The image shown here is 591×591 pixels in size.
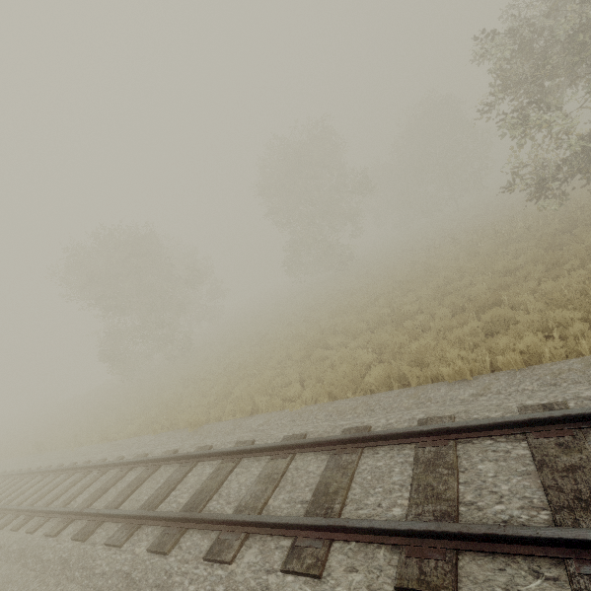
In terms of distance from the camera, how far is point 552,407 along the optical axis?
4134 millimetres

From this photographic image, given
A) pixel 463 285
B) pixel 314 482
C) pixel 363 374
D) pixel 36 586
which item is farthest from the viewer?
pixel 463 285

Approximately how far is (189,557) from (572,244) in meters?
13.4

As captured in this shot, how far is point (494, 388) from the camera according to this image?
5.32m

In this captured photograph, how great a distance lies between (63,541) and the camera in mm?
6671

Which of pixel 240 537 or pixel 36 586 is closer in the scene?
pixel 240 537

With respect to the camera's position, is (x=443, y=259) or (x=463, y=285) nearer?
(x=463, y=285)

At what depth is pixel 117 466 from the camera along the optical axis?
9.05 m

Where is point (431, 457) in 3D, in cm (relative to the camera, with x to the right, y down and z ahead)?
(183, 217, 426)

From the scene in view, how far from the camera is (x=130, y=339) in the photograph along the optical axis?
24.4 m

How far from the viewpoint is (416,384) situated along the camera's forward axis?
22.2 feet

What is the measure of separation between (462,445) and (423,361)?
3.55 m

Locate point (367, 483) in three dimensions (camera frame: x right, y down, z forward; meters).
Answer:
(1.00, 2.61, 4.41)

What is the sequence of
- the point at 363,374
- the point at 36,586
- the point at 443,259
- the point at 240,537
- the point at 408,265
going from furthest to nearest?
the point at 408,265 > the point at 443,259 > the point at 363,374 > the point at 36,586 > the point at 240,537

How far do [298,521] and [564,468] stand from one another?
10.0 ft

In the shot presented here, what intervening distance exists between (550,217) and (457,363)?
13.7 m

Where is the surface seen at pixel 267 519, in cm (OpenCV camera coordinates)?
(-37, 302, 429)

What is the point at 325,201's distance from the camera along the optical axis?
32668 millimetres

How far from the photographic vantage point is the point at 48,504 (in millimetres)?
8818

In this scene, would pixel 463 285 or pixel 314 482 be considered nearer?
pixel 314 482

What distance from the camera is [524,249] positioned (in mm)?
12709

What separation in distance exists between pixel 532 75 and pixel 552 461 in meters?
12.6
